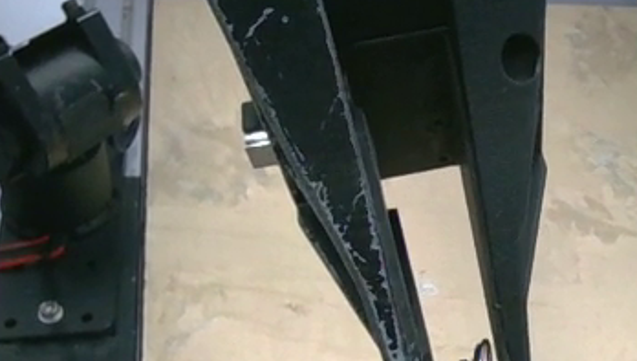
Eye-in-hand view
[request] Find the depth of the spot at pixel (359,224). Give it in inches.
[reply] 6.2
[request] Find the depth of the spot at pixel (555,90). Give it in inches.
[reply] 27.3
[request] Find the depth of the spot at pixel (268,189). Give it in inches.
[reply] 23.4
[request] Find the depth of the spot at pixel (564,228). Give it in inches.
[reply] 22.9
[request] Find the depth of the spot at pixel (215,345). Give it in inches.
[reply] 19.9
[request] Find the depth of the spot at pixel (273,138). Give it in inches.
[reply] 6.3
